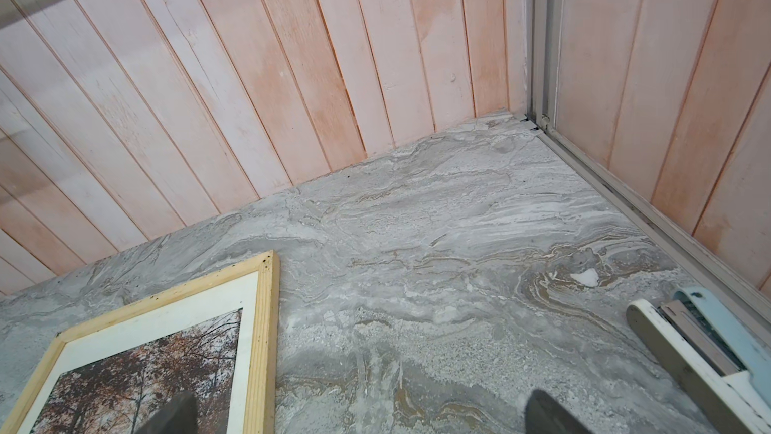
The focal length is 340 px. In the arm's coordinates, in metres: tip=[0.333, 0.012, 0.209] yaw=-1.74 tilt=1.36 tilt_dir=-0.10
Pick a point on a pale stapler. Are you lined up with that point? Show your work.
Pale stapler: pixel (729, 381)
Going straight down, the gripper lands: below the picture
Gap right in the picture ~ 0.182 m
Gap up in the picture ~ 0.056 m
Picture right, in the arm's axes = (cos(yaw), sin(yaw)) = (cos(-1.74), sin(-1.74)) = (-0.168, -0.986)
Picture up, in the arm's axes = (-sin(yaw), cos(yaw)) = (0.986, -0.168)
Move = gap right * picture right + gap up * picture up = 0.182 * (-0.168, -0.986) + 0.056 * (0.986, -0.168) = (0.025, -0.189) m
Goal = tip + move = (0.333, 0.012) + (0.025, -0.189) = (0.358, -0.177) m
Length of the move = sqrt(0.025**2 + (-0.189)**2) = 0.191 m
Lined up (within 0.02 m)? 0.191 >= 0.02, so no
